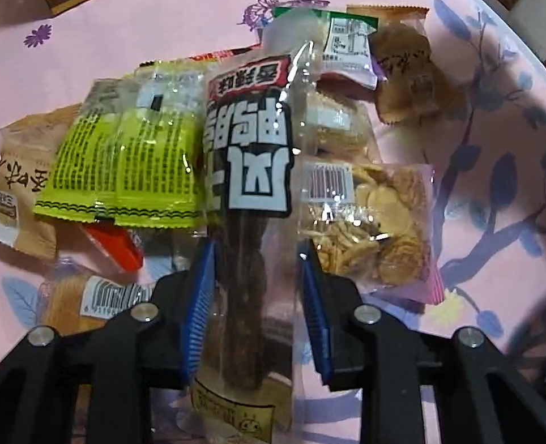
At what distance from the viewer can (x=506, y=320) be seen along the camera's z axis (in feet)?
0.623

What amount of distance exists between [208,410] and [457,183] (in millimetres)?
200

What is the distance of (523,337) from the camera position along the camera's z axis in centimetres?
18.8

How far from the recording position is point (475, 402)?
0.178 ft

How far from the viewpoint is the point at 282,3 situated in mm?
238

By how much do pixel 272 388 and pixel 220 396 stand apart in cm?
2.1

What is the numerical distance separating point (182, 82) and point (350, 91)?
0.305ft

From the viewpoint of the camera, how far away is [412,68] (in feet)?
0.666

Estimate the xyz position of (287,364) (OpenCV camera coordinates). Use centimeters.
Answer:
(0.5, 5.0, 11.4)

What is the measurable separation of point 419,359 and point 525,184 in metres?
0.226

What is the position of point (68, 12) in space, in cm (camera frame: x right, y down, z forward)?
(-17.1, -16.7, 21.3)

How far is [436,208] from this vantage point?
206mm

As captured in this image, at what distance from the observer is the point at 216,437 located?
0.140 metres

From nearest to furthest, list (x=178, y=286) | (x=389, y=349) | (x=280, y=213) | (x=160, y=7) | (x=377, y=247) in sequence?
(x=389, y=349)
(x=178, y=286)
(x=280, y=213)
(x=377, y=247)
(x=160, y=7)

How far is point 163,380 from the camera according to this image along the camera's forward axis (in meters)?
0.071

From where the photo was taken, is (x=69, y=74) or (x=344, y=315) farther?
(x=69, y=74)

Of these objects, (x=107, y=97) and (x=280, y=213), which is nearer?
(x=280, y=213)

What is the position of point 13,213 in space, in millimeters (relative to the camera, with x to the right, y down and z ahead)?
(-128, 2, 140)

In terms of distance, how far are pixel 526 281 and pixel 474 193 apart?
0.077 m

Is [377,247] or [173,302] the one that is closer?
[173,302]

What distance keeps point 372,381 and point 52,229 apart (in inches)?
5.95

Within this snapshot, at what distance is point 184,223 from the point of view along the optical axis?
149mm

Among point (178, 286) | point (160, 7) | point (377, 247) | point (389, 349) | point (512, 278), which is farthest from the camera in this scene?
point (160, 7)
